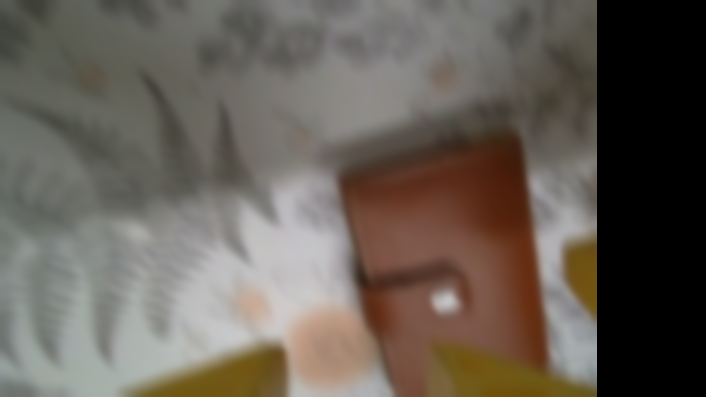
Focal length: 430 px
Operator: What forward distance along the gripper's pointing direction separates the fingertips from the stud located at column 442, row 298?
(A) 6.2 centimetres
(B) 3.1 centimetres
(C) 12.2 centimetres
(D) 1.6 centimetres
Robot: A
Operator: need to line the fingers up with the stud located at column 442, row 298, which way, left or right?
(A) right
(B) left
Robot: A
